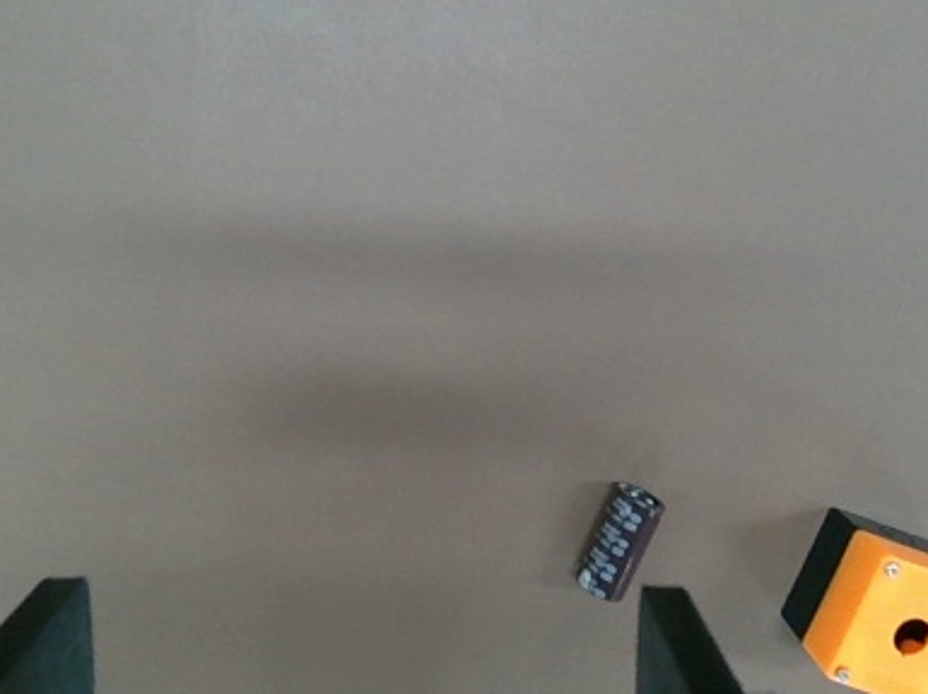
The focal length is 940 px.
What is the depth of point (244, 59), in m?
0.49
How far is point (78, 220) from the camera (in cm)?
50.5
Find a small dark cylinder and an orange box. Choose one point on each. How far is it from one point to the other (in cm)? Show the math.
Small dark cylinder: at (618, 538), depth: about 53.5 cm
Orange box: at (890, 613), depth: about 51.0 cm
Difference in the image plane: about 15.0 cm
Depth difference = 53.5 - 51.0 = 2.5 cm
Distance = sqrt(difference in the image plane^2 + depth difference^2) = sqrt(15.0^2 + 2.5^2) = 15.2 cm
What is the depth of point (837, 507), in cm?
56.2
